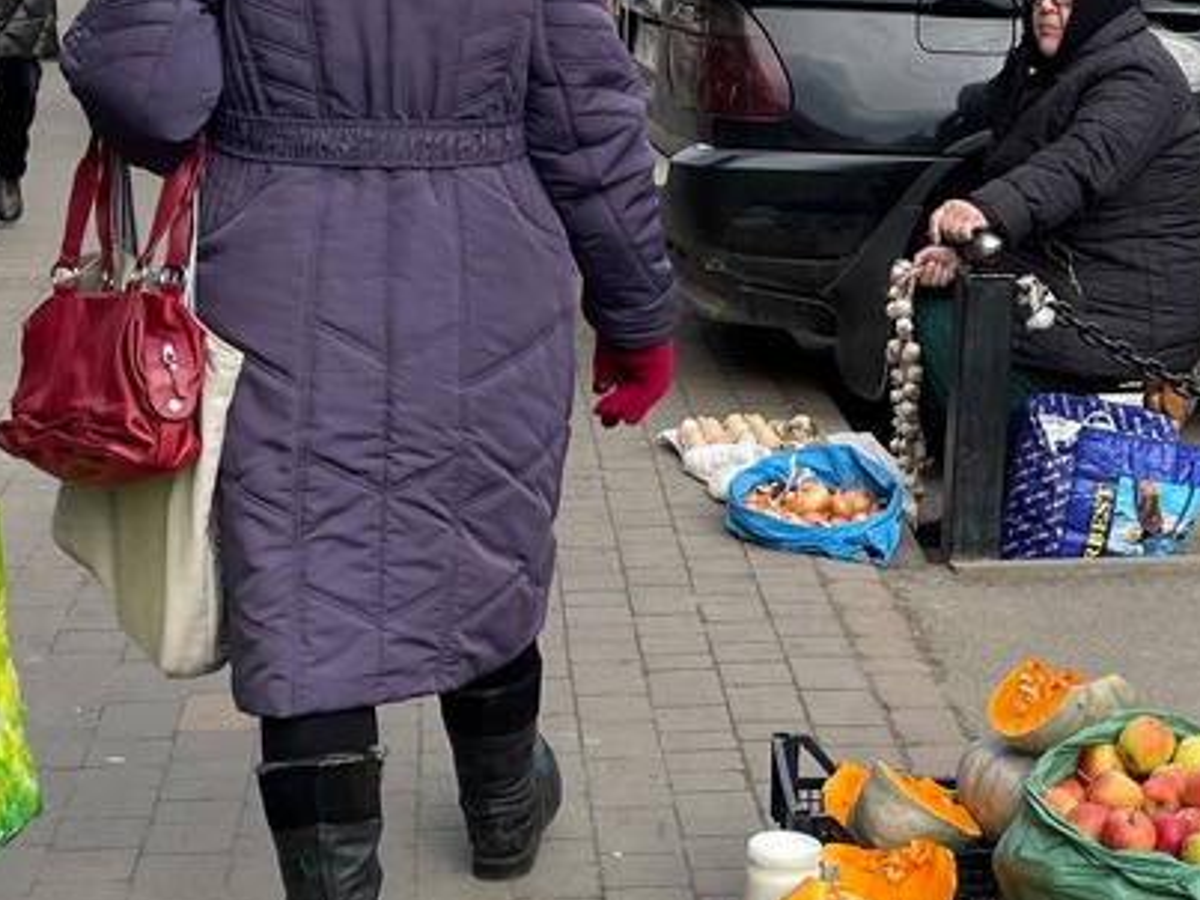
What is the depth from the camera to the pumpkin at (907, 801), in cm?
406.2
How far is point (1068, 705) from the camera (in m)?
4.191
